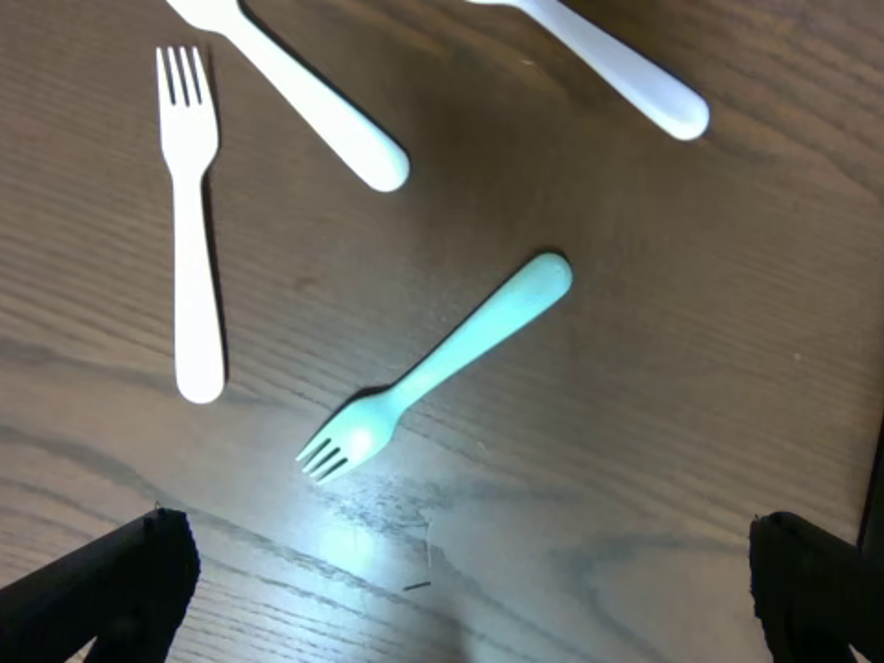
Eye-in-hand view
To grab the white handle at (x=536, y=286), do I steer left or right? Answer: right
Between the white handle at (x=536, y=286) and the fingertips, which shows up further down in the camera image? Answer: The fingertips.
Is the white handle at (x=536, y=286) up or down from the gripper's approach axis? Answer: down
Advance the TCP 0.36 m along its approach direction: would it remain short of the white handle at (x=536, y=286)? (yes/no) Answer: No.
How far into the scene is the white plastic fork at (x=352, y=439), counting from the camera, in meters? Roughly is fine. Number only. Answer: 0.28
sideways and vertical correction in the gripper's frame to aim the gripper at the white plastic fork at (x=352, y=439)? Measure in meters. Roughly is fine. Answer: left: 0.05 and down: 0.09
